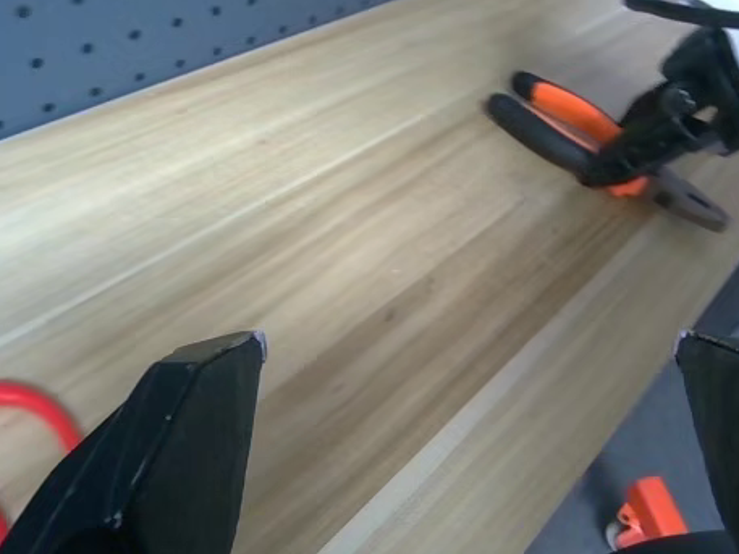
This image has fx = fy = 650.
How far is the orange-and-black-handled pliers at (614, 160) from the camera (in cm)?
40.7
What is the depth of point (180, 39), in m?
0.336
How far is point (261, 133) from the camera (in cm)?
33.8
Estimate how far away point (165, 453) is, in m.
0.068
